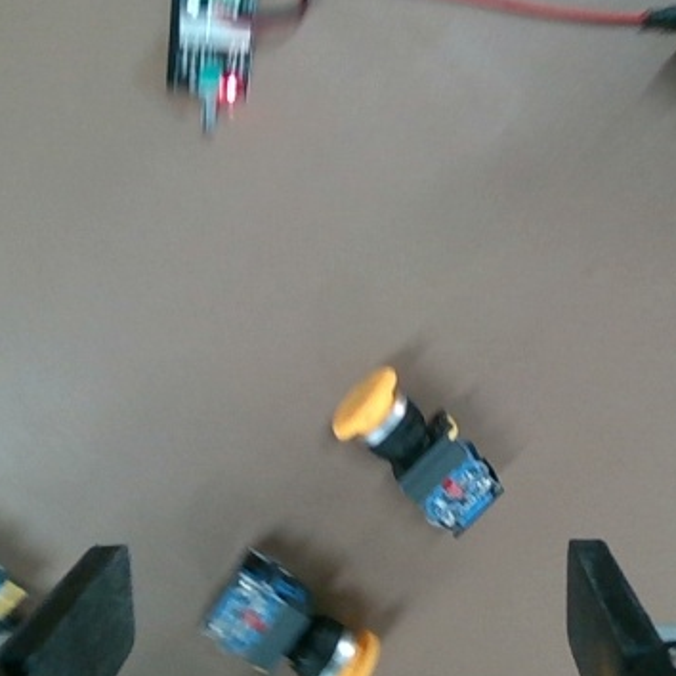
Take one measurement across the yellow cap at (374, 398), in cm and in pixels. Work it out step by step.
True size ≈ 3.7 cm
Edge pixels: (337, 436), (396, 377)
Size in the image = √((396 - 337)² + (436 - 377)²) = 83 px
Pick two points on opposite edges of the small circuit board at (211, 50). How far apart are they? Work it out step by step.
True size ≈ 3.6 cm
Edge pixels: (168, 46), (250, 55)
Size in the image = √((250 - 168)² + (55 - 46)²) = 82 px
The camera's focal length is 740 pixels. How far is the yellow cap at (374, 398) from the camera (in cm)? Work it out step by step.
Depth = focal length × true size / size in the image = 740 × 3.7 / 83 = 33.0 cm
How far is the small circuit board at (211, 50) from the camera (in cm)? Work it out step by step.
Depth = focal length × true size / size in the image = 740 × 3.6 / 82 = 32.5 cm
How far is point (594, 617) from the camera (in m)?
0.128
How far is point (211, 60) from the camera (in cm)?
32.4
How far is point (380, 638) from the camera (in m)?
0.372
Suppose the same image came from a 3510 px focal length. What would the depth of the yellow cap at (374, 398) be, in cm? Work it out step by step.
Depth = focal length × true size / size in the image = 3510 × 3.7 / 83 = 156.5 cm
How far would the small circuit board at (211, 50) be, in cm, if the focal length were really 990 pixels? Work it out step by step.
Depth = focal length × true size / size in the image = 990 × 3.6 / 82 = 43.5 cm
